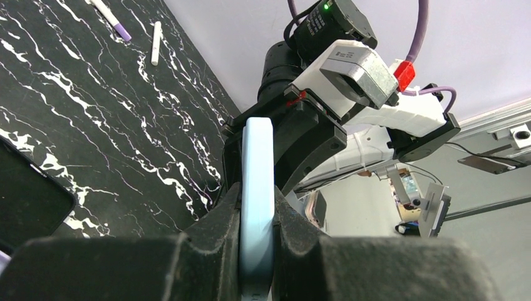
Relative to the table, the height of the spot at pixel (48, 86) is 0.0 cm.
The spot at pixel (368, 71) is 33.8 cm above the table.
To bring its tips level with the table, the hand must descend 26.2 cm.
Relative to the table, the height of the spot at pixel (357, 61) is 33.4 cm.
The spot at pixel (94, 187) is 0.0 cm above the table.
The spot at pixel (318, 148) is 27.9 cm above the table.
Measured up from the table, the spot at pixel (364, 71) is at 33.5 cm.
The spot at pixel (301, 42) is 29.5 cm above the table.
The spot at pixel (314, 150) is 27.5 cm above the table.
